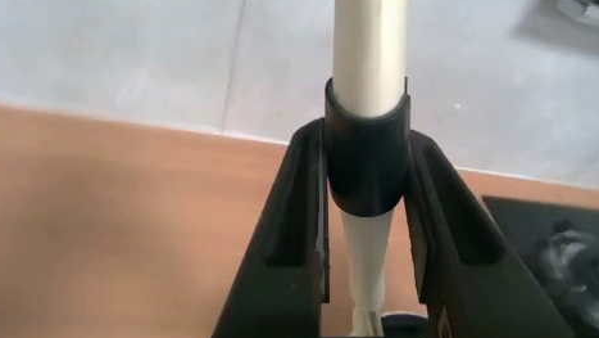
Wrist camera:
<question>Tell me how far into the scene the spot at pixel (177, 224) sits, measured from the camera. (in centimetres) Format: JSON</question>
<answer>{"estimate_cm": 55.4}</answer>
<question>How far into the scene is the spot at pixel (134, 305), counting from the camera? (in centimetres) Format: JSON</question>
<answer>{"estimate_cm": 46.7}</answer>
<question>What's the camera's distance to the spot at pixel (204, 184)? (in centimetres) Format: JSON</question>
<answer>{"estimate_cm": 61.3}</answer>
